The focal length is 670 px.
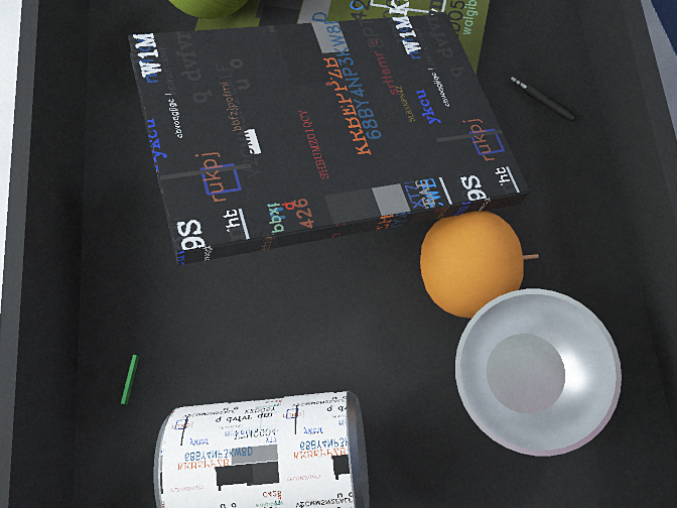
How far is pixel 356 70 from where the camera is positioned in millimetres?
416

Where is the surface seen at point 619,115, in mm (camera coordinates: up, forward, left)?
(91, 439, -185)

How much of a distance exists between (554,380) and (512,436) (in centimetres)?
4.8

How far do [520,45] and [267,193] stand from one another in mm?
247

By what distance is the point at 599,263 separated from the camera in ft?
1.44

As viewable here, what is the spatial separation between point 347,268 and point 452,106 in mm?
127

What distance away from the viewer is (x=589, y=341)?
1.279 ft

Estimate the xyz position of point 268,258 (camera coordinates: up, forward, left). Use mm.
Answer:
(-3, 465, 48)

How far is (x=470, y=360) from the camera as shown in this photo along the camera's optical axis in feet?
1.30

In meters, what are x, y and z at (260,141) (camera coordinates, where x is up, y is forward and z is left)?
(0.063, 0.378, 0.044)

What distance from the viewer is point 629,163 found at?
430 millimetres

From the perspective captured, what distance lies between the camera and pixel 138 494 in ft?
1.41

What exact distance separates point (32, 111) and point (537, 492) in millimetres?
395

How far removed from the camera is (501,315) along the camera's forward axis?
39.9 centimetres

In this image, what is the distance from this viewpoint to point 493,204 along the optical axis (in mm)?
402

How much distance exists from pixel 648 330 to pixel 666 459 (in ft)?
0.26

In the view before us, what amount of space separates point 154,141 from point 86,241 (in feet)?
0.50

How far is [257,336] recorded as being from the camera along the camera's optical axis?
450 mm
